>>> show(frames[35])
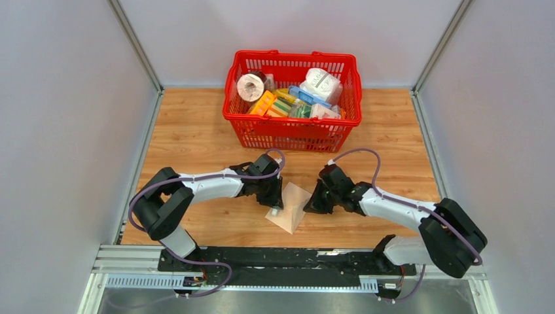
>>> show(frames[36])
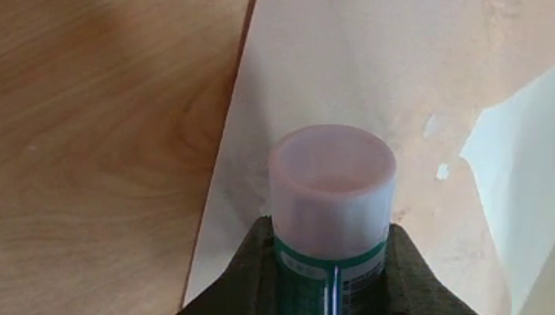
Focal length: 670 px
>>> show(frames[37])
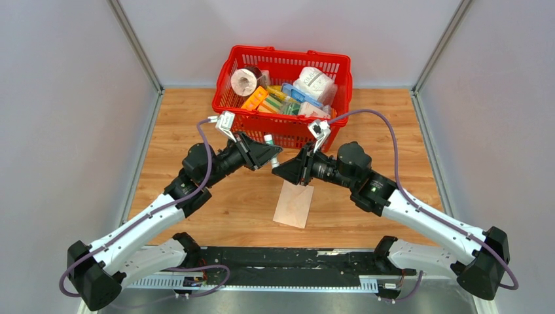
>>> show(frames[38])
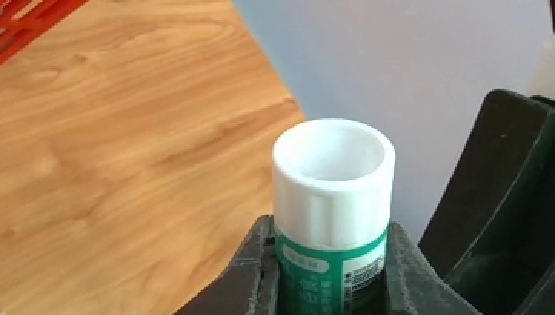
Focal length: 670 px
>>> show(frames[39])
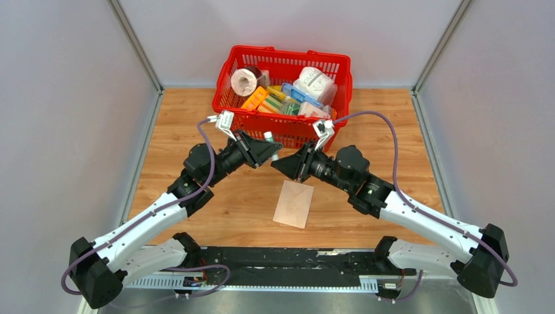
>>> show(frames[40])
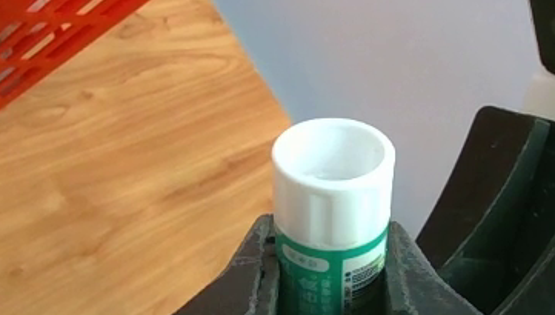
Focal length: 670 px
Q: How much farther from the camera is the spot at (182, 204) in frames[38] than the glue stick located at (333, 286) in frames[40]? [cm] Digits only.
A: 47.7
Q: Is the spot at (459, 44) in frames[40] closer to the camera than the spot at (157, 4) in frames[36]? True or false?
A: False.
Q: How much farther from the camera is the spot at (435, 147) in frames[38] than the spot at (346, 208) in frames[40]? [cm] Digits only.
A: 69.6
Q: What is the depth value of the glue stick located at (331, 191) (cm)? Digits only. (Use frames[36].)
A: 9.9
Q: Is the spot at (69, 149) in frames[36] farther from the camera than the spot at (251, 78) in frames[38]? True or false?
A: False.
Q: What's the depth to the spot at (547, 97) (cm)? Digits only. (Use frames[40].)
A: 21.1
